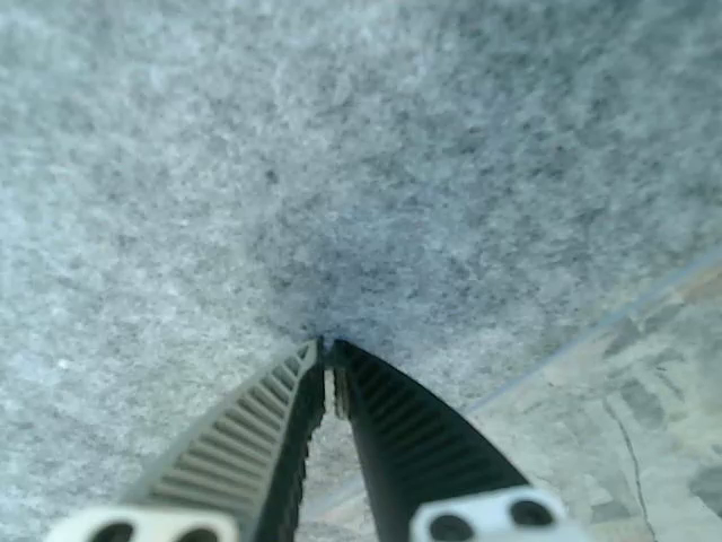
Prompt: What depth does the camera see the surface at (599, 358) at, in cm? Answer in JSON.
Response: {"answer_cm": 12.5}

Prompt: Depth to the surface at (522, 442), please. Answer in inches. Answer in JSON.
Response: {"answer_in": 5.7}

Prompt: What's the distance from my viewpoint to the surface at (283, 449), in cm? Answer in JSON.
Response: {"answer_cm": 8.8}

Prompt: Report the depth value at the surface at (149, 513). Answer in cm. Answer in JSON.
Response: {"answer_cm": 7.2}

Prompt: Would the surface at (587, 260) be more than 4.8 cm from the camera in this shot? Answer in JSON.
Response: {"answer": true}

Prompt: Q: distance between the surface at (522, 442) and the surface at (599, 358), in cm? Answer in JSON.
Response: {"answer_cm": 3.6}

